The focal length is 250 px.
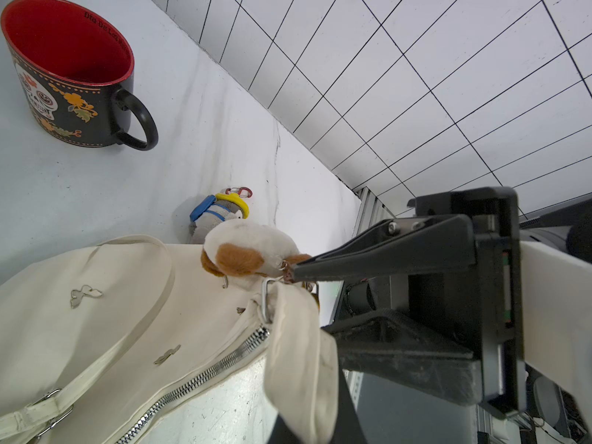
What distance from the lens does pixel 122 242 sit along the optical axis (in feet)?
1.017

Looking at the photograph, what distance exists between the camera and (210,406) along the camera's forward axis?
322mm

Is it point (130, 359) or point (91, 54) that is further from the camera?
point (91, 54)

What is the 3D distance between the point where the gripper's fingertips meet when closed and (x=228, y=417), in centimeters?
31.5

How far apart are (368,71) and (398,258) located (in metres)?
0.471

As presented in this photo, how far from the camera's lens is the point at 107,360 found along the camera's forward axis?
0.790 ft

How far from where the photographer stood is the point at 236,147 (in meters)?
0.479

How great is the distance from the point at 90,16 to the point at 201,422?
0.454 m

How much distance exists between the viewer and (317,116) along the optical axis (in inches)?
22.42

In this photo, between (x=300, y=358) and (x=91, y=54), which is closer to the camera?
(x=300, y=358)

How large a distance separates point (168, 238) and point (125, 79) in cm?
18.5

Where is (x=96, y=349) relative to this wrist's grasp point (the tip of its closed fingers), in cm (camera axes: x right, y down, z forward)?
(-19.6, 6.4, 15.2)

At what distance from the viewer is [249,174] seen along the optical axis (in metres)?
0.475

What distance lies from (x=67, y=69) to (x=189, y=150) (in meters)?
0.158

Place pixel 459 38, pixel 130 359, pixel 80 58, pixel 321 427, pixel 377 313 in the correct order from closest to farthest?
1. pixel 321 427
2. pixel 377 313
3. pixel 130 359
4. pixel 80 58
5. pixel 459 38

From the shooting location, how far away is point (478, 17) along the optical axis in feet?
1.201

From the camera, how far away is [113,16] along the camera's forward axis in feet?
1.399

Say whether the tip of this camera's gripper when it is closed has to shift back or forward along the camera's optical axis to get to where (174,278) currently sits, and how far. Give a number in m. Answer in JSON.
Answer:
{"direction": "forward", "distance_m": 0.210}

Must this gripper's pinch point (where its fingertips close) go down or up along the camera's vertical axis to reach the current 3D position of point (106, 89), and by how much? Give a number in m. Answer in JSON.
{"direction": "up", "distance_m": 0.180}

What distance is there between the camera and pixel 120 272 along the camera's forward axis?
293 mm

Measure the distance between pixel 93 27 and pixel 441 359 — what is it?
427mm

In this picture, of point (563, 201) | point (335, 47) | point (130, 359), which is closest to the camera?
point (130, 359)

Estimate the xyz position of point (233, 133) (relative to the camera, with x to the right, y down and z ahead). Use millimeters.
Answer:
(-119, -160, 485)

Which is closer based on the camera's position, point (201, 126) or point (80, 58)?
point (80, 58)

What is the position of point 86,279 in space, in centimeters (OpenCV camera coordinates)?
(-22.6, 5.8, 27.9)

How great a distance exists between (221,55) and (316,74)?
215 millimetres

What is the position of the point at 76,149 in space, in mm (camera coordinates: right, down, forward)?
(-280, -87, 332)
